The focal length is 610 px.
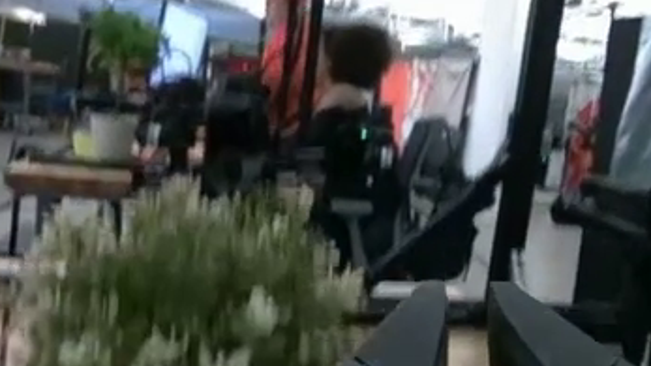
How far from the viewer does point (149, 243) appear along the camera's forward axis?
264 millimetres

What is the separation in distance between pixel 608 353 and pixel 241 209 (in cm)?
23.5

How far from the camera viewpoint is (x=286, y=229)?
30.5cm

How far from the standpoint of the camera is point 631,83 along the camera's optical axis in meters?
2.266

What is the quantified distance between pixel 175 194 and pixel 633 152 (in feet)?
7.377

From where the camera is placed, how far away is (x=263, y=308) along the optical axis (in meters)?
0.245

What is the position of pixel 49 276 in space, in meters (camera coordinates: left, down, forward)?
(0.112, 0.039, 0.268)

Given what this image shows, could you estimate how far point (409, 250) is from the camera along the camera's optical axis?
2.670 ft

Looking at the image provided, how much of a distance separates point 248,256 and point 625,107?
7.628 feet

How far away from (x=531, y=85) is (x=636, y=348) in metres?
0.389

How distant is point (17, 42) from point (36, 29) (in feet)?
0.546

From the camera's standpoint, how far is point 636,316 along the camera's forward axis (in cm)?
76.2

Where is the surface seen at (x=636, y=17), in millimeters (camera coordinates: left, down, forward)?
(-1243, -664, 2288)

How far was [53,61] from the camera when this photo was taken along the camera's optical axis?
15.555 ft

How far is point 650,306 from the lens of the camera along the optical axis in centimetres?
75.3

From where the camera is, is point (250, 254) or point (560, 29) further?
point (560, 29)

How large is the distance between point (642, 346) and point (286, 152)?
0.552 metres

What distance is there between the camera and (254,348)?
0.247 metres

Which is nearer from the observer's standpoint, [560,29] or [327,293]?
[327,293]

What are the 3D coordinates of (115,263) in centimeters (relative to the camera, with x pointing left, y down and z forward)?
(8.4, 3.3, 26.1)
